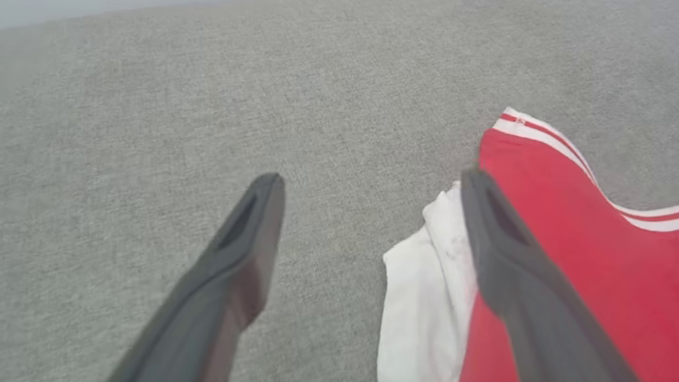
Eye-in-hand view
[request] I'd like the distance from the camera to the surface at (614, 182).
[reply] 26 cm.
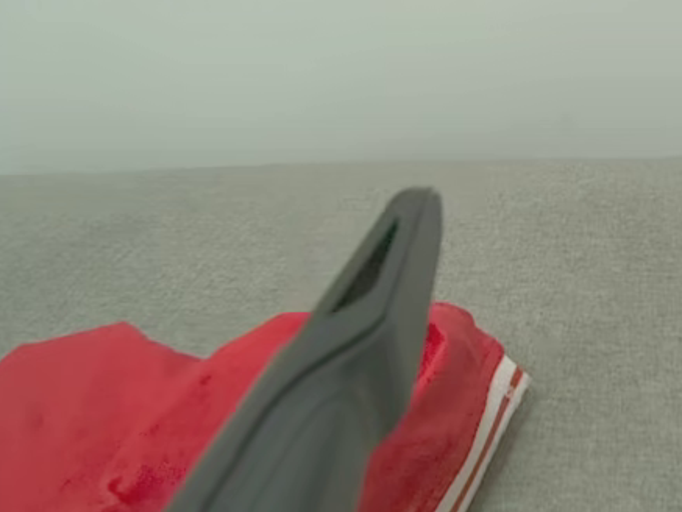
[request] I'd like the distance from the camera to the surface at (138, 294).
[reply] 46 cm.
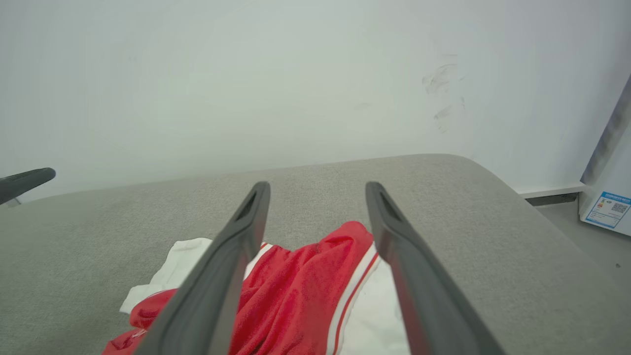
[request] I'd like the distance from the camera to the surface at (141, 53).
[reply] 56 cm.
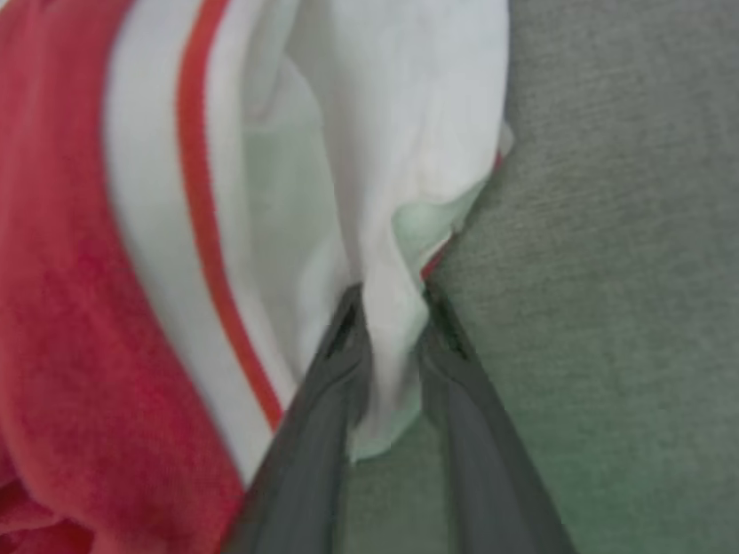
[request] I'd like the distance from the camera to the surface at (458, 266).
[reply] 10 cm.
